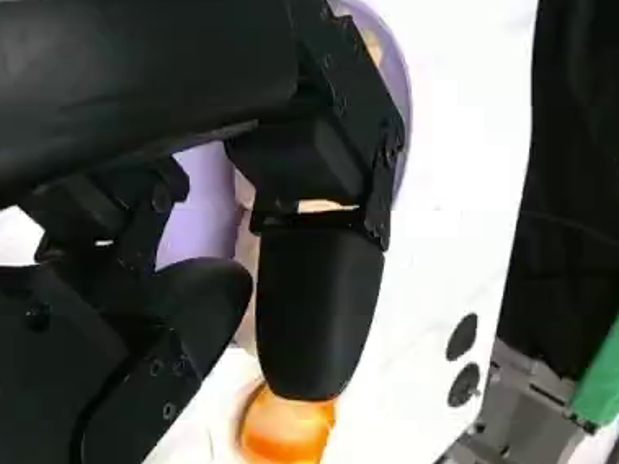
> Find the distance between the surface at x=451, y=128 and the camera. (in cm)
Somewhere near 50.4 cm.
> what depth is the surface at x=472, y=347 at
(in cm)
It's roughly 71.0 cm from the lens.
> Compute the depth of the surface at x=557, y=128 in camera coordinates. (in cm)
The surface at x=557, y=128 sits about 89.9 cm away.
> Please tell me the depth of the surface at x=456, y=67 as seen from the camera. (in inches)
Estimated at 18.8 in.
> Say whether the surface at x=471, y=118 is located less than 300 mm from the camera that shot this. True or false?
False
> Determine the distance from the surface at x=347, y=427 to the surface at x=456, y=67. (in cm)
31.2 cm
